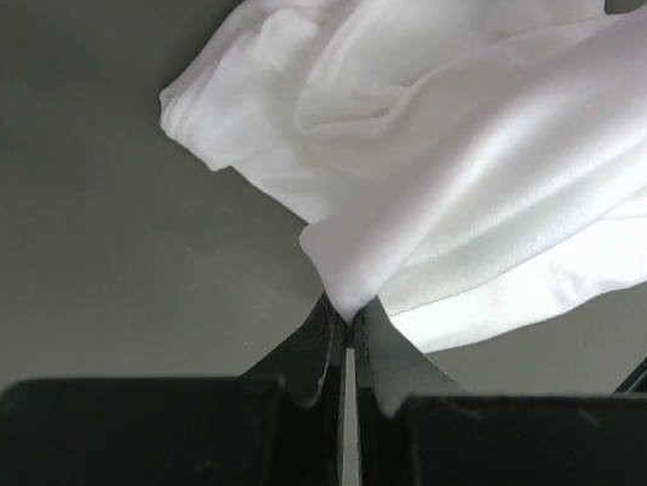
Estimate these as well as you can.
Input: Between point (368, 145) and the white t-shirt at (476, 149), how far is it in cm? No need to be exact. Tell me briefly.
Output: Around 8 cm.
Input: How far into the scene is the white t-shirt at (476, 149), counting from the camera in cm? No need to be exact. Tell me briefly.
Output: Close to 11 cm.
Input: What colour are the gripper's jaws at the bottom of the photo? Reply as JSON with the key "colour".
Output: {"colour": "black"}
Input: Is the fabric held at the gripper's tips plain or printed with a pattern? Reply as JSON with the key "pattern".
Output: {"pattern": "plain"}
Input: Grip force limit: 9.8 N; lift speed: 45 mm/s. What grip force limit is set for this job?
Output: 9.8 N
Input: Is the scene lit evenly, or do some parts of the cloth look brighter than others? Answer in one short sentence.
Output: Some parts of the cloth look brighter than others, with soft shadows in the folds.
